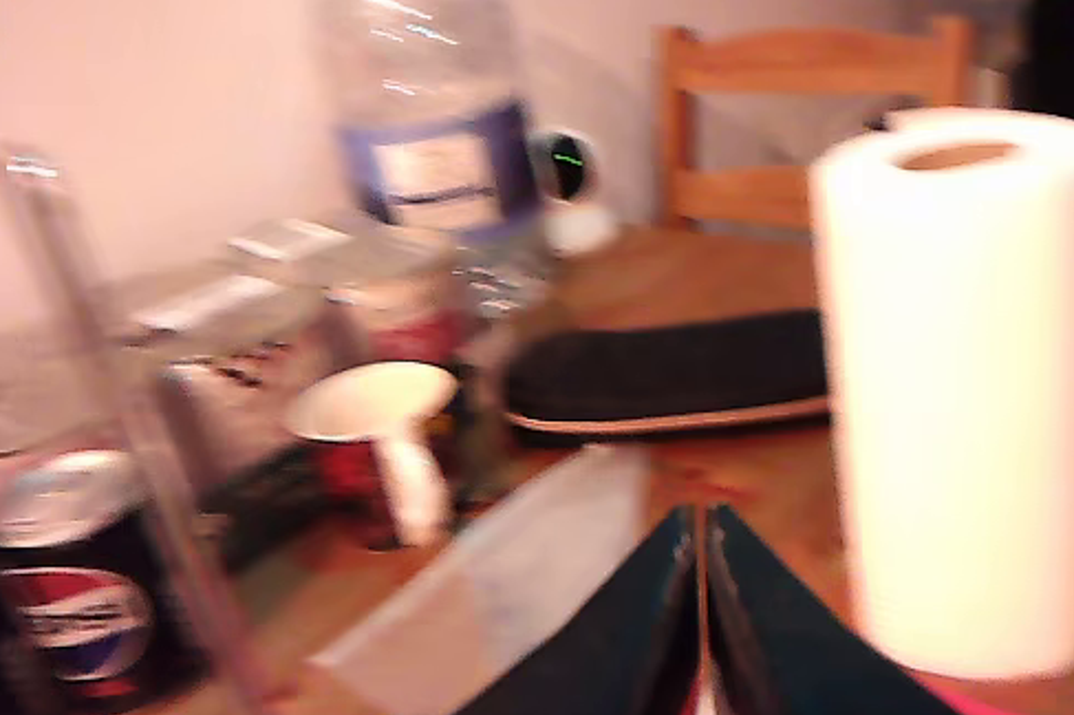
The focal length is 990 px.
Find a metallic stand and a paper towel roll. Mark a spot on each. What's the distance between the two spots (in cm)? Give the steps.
Metallic stand: at (173, 517), depth ≈ 31.6 cm
Paper towel roll: at (962, 223), depth ≈ 33.2 cm
Difference across the image ≈ 27.1 cm
Depth difference = 33.2 - 31.6 = 1.6 cm
Total distance = sqrt(difference across the image^2 + depth difference^2) = sqrt(27.1^2 + 1.6^2) = 27.1 cm
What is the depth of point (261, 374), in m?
0.558
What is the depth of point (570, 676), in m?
0.088
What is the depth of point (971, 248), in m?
0.333
